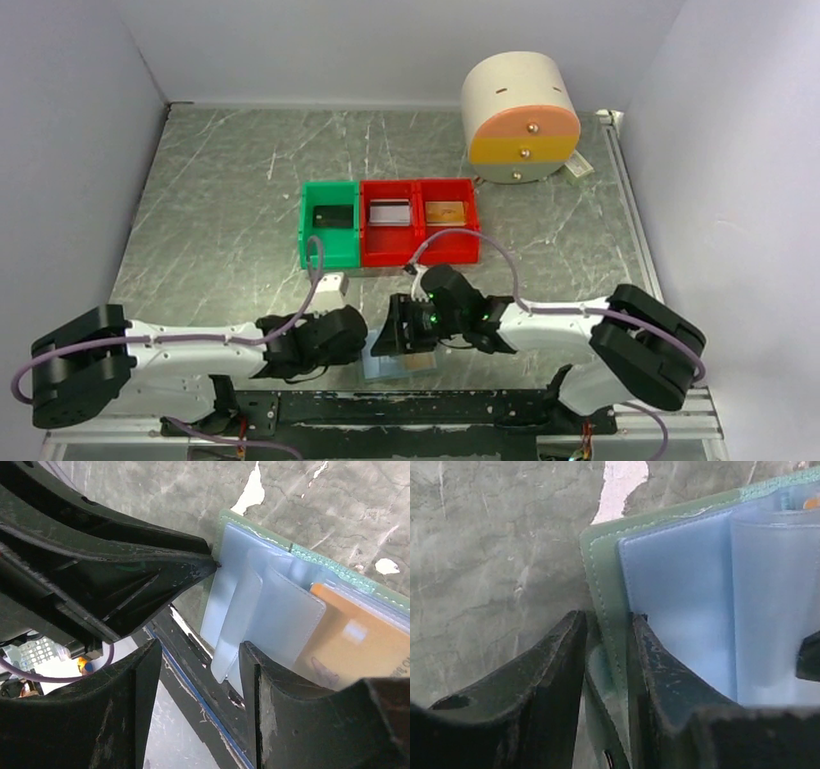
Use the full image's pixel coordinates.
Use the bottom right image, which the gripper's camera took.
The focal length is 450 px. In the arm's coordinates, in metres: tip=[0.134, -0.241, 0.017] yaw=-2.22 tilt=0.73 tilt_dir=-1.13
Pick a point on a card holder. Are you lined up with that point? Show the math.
Card holder: at (680, 580)
Going straight down, the gripper lands at: (618, 619)
Offset right in the image: about 0.022 m
Offset up in the image: about 0.013 m
Image right, in the arm's axes = (cos(yaw), sin(yaw)) = (cos(-2.22), sin(-2.22)) = (-0.605, -0.797)
Image up, in the arm's axes = (-sin(yaw), cos(yaw)) = (0.797, -0.605)
Move = offset right * image right + offset up * image up = 0.022 * (-0.605, -0.797) + 0.013 * (0.797, -0.605) = (-0.003, -0.025) m
Goal = tip + move = (0.134, -0.241) + (-0.003, -0.025) = (0.131, -0.266) m
Distance to move = sqrt((-0.003)^2 + (-0.025)^2) = 0.025 m
Lined up (within 0.02 m)? 0.025 >= 0.02, so no
